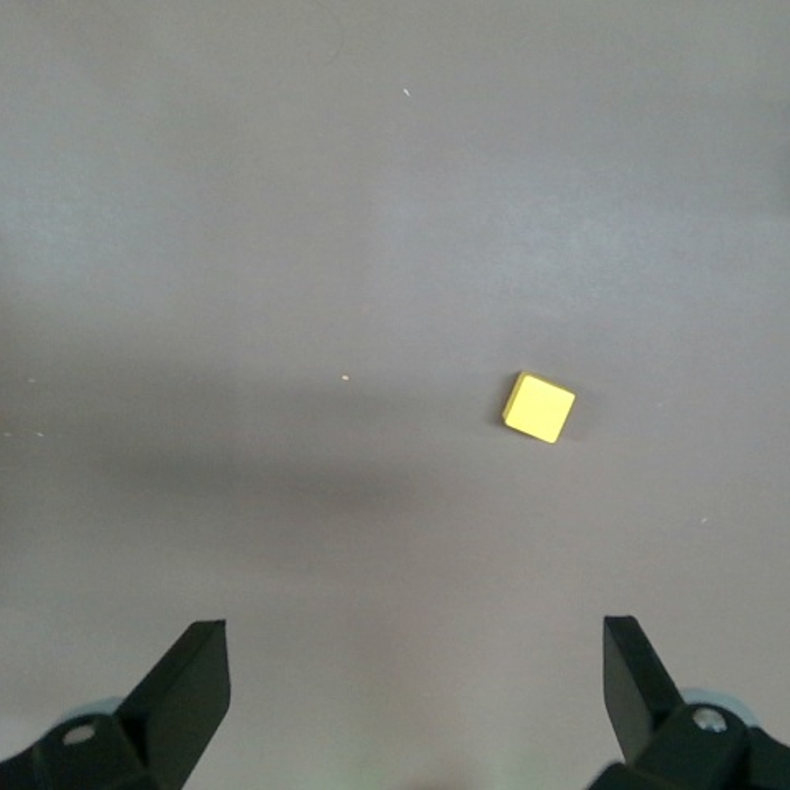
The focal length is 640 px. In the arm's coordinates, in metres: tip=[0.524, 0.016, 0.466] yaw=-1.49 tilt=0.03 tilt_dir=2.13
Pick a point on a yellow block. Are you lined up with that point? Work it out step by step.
Yellow block: at (540, 404)
Spot straight below the gripper: (455, 396)
Offset right in the picture ≈ 0.079 m
Offset up in the picture ≈ -0.002 m
Picture right, in the arm's axes = (cos(yaw), sin(yaw)) = (cos(-1.49), sin(-1.49)) = (0.081, -0.997)
Picture up, in the arm's axes = (-sin(yaw), cos(yaw)) = (0.997, 0.081)
Move = offset right · picture right + offset up · picture up = 0.079 · (0.081, -0.997) + (-0.002) · (0.997, 0.081) = (0.004, -0.079) m
New position = tip + move = (0.524, 0.016) + (0.004, -0.079) = (0.528, -0.063) m
Distance to move = √(0.004² + (-0.079)²) = 0.079 m
Lined up (within 0.02 m)? 0.079 ≥ 0.02, so no
